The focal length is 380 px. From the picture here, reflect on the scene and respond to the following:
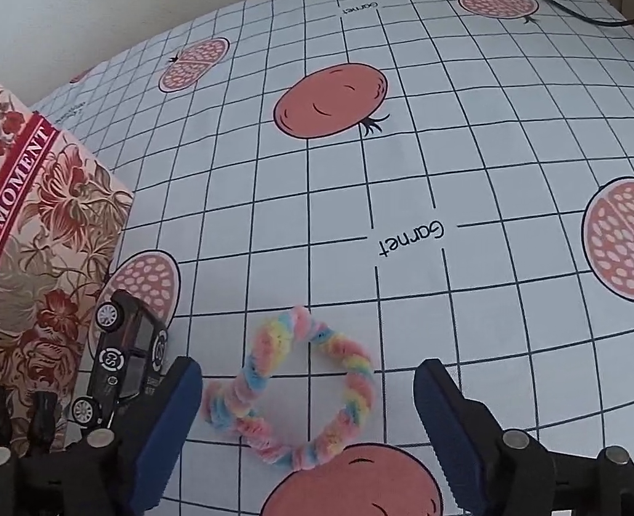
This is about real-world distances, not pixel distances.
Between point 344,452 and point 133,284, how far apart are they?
5.50 inches

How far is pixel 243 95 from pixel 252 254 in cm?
12.5

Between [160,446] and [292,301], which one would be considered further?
[292,301]

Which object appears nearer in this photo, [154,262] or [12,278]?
[12,278]

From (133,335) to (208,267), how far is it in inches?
2.07

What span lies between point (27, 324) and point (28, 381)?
0.096 ft

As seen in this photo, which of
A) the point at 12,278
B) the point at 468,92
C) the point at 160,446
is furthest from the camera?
the point at 468,92

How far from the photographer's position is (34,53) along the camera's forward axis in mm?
366

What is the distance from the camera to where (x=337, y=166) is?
188 mm

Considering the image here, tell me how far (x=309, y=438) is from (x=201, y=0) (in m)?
0.441

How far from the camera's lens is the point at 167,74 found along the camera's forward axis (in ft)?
0.936

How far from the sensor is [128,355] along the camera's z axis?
14.2 centimetres

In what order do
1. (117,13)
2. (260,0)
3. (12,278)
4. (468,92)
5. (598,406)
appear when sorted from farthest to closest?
(117,13), (260,0), (468,92), (12,278), (598,406)

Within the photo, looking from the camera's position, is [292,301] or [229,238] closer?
[292,301]

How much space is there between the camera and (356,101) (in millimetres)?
206

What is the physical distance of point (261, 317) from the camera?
0.536ft

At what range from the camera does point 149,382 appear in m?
0.148

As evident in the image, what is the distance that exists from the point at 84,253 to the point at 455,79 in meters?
0.235

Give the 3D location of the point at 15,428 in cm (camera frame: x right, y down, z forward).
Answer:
(-14.8, 8.4, 12.8)

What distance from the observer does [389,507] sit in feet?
0.380

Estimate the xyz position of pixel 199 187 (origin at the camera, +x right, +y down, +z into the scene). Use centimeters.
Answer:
(-6.7, -4.0, 20.8)

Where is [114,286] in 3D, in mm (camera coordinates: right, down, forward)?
(-115, 16, 194)

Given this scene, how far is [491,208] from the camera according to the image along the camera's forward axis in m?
0.157
